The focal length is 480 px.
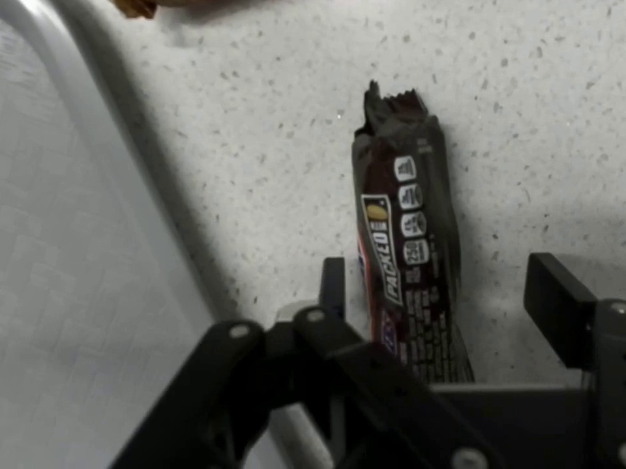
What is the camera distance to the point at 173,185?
0.577ft

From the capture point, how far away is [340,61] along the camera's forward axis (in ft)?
0.53

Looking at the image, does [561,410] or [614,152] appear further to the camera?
[614,152]

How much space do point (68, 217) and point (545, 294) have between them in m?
0.17

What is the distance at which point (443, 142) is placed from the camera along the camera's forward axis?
15.1cm

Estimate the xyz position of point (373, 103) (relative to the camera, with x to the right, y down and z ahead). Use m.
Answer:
(0.019, -0.040, 0.145)

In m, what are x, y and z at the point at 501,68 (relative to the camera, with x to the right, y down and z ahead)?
(0.065, -0.057, 0.159)

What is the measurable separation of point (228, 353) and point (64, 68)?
10.6 cm

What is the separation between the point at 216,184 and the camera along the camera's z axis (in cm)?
17.5

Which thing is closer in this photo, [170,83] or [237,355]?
[237,355]

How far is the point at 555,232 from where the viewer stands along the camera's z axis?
6.68 inches

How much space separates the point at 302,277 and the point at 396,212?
0.05m

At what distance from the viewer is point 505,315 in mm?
178

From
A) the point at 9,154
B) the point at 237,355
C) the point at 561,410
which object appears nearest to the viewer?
the point at 561,410

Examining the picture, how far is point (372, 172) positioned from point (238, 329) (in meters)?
0.06

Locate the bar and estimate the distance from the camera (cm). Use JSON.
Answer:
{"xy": [408, 248], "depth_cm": 14.3}

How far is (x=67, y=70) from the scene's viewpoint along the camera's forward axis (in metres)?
0.15

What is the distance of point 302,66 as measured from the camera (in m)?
0.16
